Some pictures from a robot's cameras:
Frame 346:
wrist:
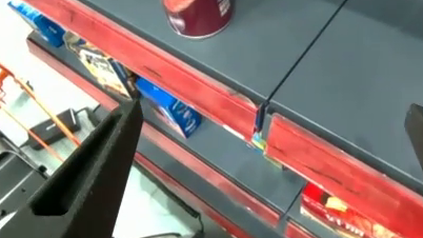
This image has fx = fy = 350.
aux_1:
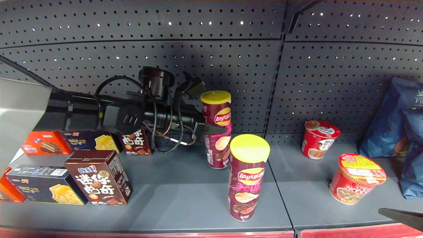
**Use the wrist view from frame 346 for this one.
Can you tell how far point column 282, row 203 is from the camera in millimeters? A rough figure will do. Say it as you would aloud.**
Six hundred forty-nine millimetres

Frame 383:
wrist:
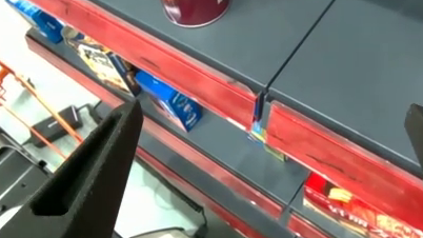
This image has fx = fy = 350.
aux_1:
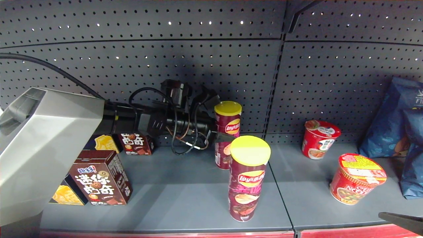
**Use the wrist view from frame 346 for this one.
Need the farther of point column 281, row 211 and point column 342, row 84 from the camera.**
Point column 281, row 211

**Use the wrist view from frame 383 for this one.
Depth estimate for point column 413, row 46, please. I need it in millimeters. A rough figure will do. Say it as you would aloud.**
Two hundred seventy-one millimetres

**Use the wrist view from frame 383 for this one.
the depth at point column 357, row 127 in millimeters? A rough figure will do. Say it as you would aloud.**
Two hundred fifty-two millimetres

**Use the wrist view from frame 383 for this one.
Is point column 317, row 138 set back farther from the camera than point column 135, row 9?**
No

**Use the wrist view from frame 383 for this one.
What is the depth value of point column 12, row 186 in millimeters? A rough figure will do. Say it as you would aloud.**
Four hundred thirty-eight millimetres

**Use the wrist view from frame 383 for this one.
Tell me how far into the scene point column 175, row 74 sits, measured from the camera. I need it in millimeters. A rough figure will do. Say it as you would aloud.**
Three hundred forty-five millimetres

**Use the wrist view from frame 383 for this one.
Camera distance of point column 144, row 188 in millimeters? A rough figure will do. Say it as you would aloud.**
One thousand one hundred sixty-six millimetres

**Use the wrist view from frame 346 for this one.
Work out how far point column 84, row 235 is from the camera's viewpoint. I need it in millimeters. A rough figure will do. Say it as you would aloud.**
Eighty-five millimetres

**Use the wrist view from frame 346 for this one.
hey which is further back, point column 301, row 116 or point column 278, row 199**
Point column 278, row 199

